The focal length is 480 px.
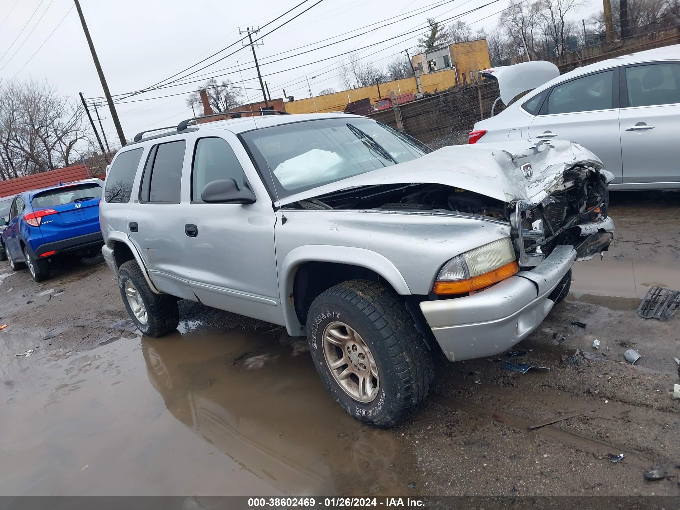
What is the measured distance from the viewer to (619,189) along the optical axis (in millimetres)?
5258

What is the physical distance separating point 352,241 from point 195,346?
2.70 meters

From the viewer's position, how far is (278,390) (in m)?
3.48

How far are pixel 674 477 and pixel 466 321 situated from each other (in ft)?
3.55

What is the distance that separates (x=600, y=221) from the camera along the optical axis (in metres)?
3.19

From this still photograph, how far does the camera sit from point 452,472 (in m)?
2.38

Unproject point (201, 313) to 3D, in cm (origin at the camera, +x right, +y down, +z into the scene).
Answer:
(-162, 68, 559)

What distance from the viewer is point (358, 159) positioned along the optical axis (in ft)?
11.6

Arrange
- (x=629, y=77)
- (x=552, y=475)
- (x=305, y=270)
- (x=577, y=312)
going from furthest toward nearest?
(x=629, y=77) → (x=577, y=312) → (x=305, y=270) → (x=552, y=475)

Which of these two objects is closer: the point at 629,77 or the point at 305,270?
the point at 305,270

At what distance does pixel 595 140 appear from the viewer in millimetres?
5172

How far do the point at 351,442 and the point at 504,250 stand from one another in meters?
1.38

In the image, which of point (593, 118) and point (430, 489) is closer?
point (430, 489)

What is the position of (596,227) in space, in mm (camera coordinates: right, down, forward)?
(1663, -179, 3109)

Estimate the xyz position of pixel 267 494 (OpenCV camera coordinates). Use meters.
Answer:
(-0.38, 1.25, 2.50)

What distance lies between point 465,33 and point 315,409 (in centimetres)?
7211

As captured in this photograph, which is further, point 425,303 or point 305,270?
point 305,270

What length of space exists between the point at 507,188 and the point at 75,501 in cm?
296

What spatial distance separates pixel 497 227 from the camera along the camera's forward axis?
2439mm

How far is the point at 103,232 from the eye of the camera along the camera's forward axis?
17.4ft

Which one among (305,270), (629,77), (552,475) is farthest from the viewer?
(629,77)

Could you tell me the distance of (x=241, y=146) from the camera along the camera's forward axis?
3.35 m

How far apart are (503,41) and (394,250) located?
70.5m
